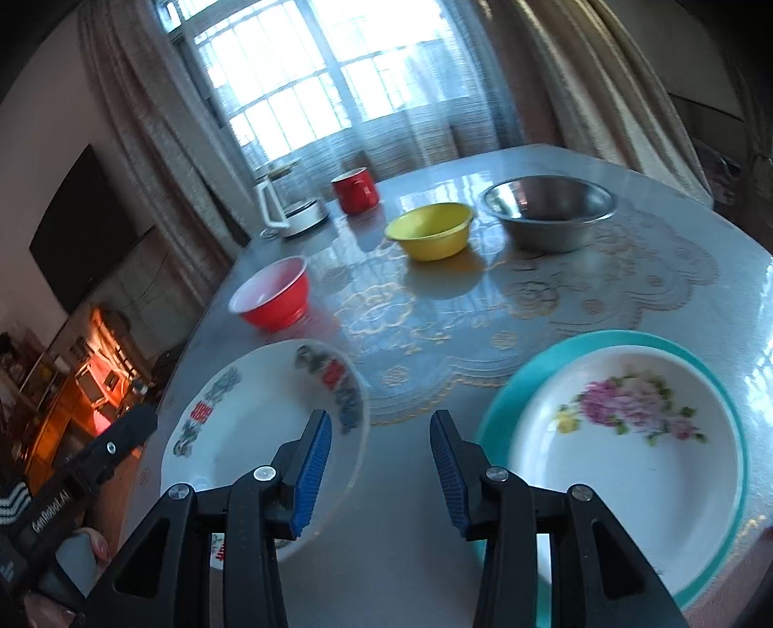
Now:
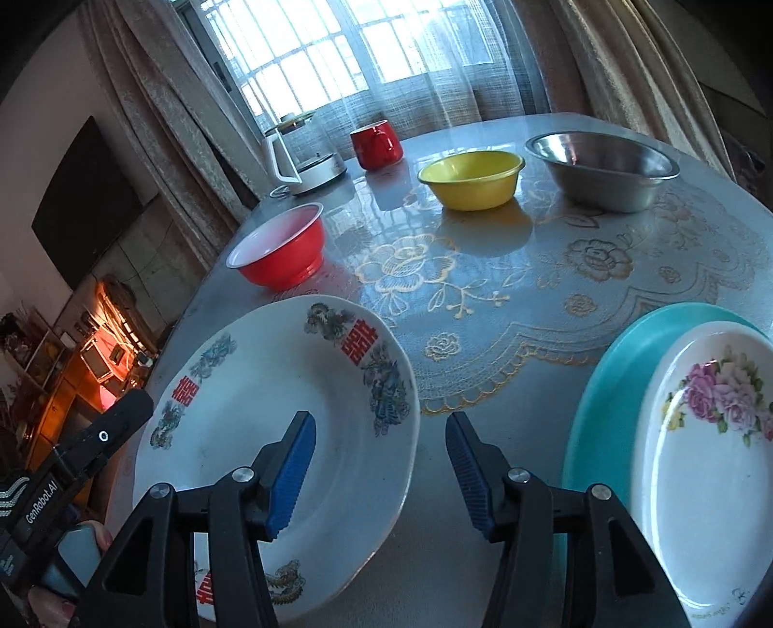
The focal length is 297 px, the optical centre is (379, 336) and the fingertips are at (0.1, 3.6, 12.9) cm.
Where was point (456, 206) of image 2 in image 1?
[418, 257]
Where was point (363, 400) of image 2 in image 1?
[335, 415]
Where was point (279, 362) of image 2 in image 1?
[274, 390]
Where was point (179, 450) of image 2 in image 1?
[198, 458]
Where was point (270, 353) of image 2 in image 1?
[267, 383]
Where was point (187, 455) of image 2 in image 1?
[204, 462]
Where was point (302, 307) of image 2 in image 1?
[291, 349]
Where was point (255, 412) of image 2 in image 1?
[256, 429]
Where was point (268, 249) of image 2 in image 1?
[262, 296]
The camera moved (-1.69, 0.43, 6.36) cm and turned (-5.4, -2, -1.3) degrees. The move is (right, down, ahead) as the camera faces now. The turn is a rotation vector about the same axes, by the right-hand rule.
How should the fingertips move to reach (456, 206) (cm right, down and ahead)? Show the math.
Match in image 1: (418, 257)
Lens distortion: too large to triangulate
Depth ≈ 27.0 cm
Right of the camera ≈ 7.7 cm
Down from the camera ≈ -13.0 cm
From the fingertips = (right, down, depth) - fingertips = (7.7, -13.0, 27.0) - (0.1, 3.6, 12.9) = (7.6, -16.6, 14.1) cm
Is that point where the fingertips would close? no
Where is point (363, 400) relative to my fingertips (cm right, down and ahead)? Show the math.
Match in image 1: (335, 415)
Lens distortion: too large to triangulate
Depth ≈ 13.4 cm
Right of the camera = (x - centre x) * depth / focal length = (363 - 379) * 13.4 / 297 = -0.7 cm
Down from the camera = (y - centre y) * depth / focal length = (400 - 336) * 13.4 / 297 = 2.9 cm
From the fingertips = (right, down, depth) - fingertips = (-0.7, 2.9, 13.4) - (0.1, 3.6, 12.9) = (-0.8, -0.7, 0.5) cm
Is that point where the fingertips would close? maybe
